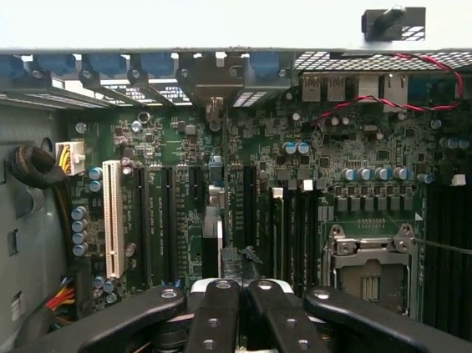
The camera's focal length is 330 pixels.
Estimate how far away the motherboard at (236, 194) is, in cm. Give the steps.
Real span: about 27.3 cm
Opposite edges: (72, 193), (425, 197)
Span in the image = sqrt((425 - 72)^2 + (197 - 193)^2) = 353 px
Depth = focal length * real span / span in the image = 330 * 27.3 / 353 = 25.5 cm
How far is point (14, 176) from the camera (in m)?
0.183
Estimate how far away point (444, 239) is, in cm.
25.7
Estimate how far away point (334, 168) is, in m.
0.252
